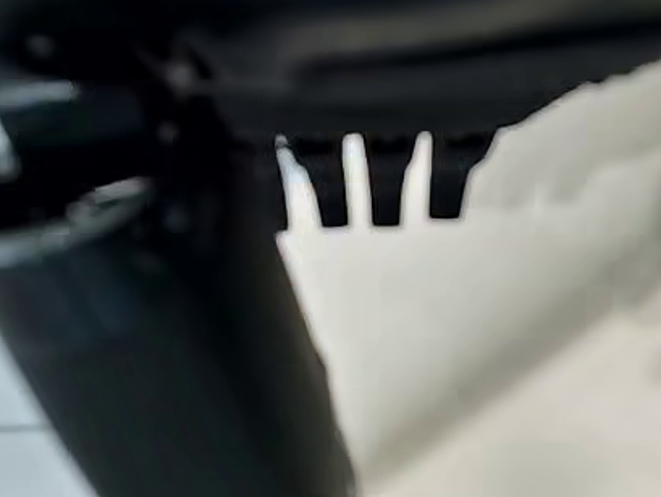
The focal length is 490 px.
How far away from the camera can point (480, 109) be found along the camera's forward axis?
6.7cm

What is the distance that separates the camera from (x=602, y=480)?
27.2cm

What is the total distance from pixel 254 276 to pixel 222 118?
0.83 inches

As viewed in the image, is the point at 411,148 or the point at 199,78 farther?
the point at 411,148

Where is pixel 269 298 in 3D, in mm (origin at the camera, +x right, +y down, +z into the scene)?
(-9, 7, 70)

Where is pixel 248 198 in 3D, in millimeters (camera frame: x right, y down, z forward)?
(-11, -7, 67)

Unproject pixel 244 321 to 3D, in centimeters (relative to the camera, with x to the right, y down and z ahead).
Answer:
(-1.1, 1.0, 6.7)

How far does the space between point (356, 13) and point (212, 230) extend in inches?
1.21

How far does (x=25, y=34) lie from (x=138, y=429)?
0.157 feet

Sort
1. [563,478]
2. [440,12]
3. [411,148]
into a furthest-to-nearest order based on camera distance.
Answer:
[563,478], [411,148], [440,12]

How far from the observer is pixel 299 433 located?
0.255 feet

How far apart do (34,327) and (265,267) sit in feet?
0.089

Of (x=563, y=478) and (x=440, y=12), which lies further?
(x=563, y=478)

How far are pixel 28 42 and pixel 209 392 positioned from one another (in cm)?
4.5

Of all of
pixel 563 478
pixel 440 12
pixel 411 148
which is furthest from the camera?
pixel 563 478

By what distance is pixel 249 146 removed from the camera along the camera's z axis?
0.068 metres

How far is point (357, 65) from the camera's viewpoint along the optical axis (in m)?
0.056

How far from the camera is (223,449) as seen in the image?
2.78 inches

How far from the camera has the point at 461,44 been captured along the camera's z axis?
5.3 centimetres

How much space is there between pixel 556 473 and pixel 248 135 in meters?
0.321

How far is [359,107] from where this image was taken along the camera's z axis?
64 millimetres

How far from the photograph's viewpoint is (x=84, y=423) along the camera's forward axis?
0.067 m
